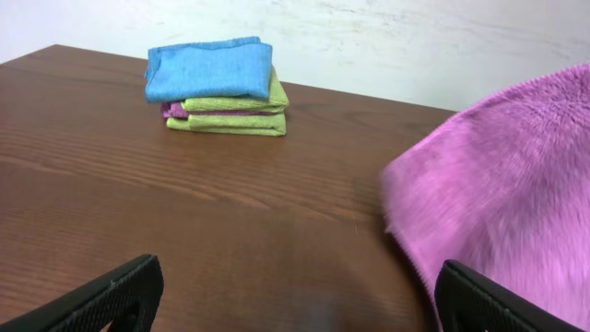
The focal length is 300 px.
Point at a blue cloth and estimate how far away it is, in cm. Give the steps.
Pixel: (218, 68)
Edges: (145, 72), (271, 67)
Apparent span = √((271 − 145)² + (72 − 67)²) = 126 px
True span ≈ 17.2 cm
Distance from the camera = focal length × true span ÷ apparent span = 300 × 17.2 ÷ 126 = 41.0 cm
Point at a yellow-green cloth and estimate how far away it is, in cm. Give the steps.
Pixel: (253, 124)
Edges: (169, 127), (285, 124)
Apparent span = √((285 − 169)² + (127 − 124)²) = 116 px
True span ≈ 16.2 cm
Distance from the camera = focal length × true span ÷ apparent span = 300 × 16.2 ÷ 116 = 41.9 cm
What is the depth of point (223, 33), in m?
0.593
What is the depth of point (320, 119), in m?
0.507
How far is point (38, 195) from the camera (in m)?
0.304
